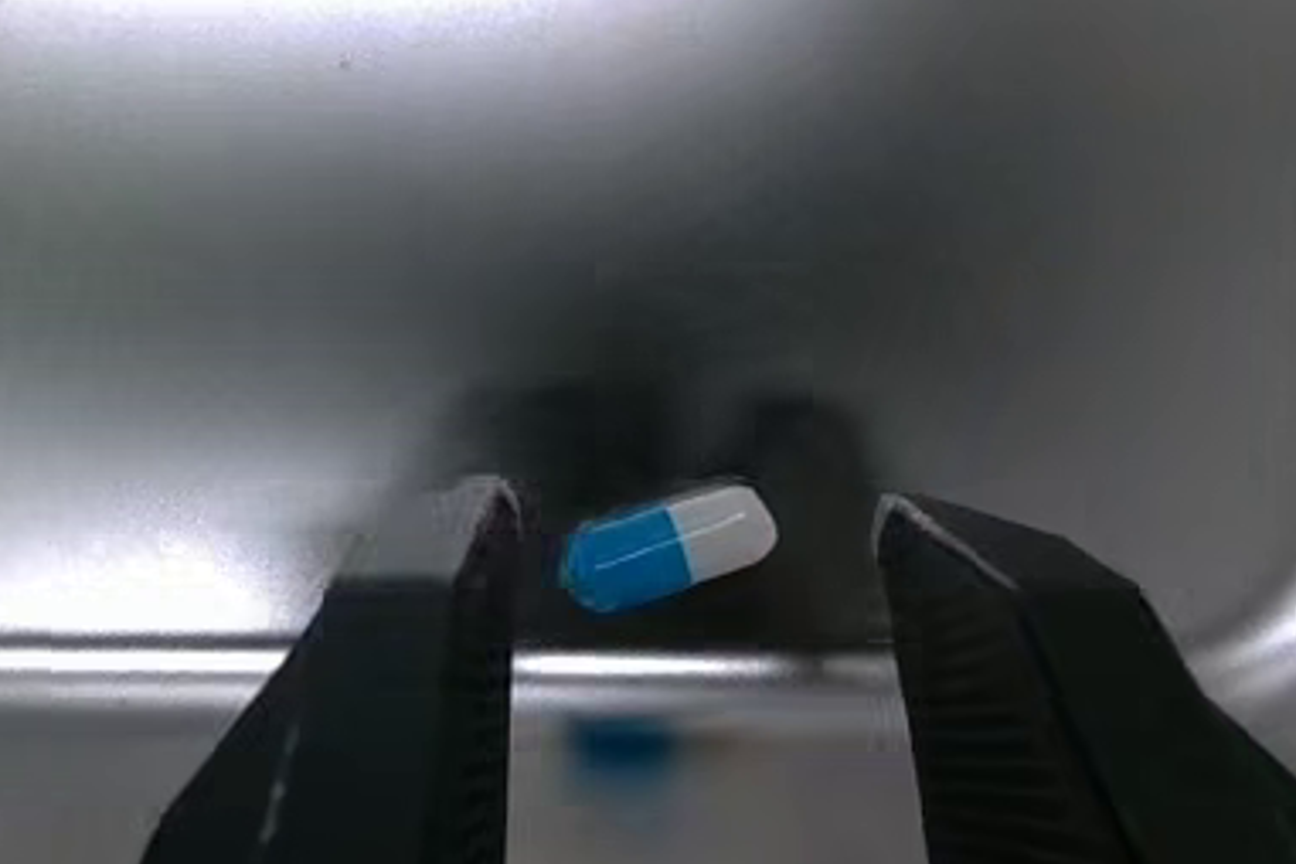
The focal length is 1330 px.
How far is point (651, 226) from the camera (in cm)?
12.4
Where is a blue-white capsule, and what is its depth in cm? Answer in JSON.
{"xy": [651, 552], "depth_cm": 11.8}
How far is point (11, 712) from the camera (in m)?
0.121
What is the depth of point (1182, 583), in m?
0.129
